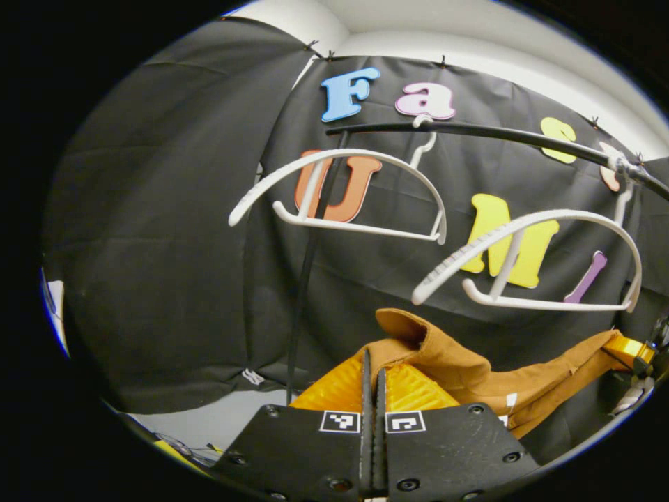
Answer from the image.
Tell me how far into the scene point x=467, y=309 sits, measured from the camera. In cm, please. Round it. 59
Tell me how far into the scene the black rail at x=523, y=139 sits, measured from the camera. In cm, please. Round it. 13
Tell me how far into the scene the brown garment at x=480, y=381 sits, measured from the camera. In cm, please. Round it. 12
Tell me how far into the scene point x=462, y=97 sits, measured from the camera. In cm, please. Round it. 52
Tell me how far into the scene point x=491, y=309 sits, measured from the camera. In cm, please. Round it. 55
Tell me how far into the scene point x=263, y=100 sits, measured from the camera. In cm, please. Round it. 64
